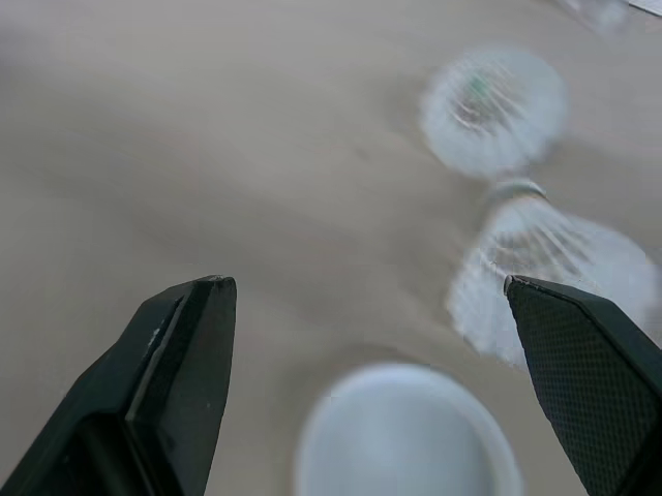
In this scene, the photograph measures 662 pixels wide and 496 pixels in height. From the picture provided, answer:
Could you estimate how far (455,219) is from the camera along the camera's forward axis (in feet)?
0.553

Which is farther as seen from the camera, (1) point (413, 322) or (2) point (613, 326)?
(1) point (413, 322)

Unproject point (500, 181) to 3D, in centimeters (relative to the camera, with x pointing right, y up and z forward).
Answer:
(7.6, 3.0, 18.2)

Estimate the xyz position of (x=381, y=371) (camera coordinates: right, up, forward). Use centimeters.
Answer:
(1.5, -3.9, 12.6)

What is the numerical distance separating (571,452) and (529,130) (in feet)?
0.555

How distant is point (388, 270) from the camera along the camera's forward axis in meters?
0.151

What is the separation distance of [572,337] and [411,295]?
0.073 meters

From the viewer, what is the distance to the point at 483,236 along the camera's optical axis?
0.541 feet

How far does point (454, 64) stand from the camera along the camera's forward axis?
0.744 ft

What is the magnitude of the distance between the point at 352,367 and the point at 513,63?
0.204 metres

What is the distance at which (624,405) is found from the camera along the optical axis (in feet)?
0.201

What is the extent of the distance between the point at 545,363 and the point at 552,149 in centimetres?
14.5

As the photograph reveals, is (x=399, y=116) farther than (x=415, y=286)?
Yes

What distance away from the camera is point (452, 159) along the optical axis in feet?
0.618

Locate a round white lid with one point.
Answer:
(409,435)

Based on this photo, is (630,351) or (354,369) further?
(354,369)

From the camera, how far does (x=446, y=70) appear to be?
22.3cm

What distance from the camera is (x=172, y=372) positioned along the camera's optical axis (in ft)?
0.200
